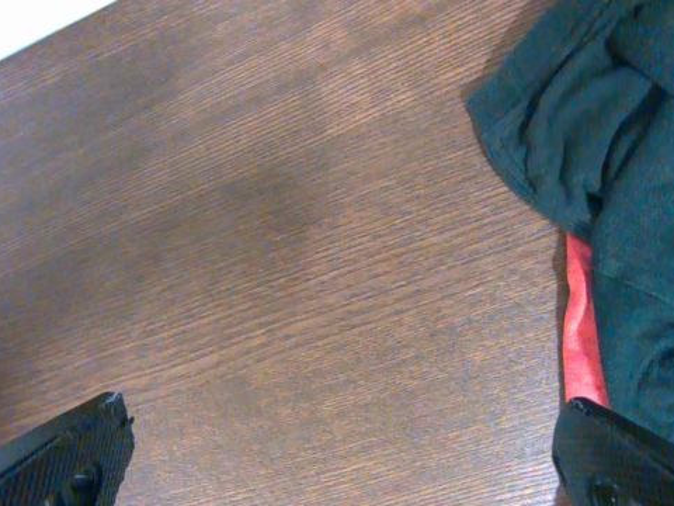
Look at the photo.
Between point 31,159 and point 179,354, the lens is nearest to point 179,354.
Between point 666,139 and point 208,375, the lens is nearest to point 666,139.
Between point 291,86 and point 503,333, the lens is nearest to point 503,333.
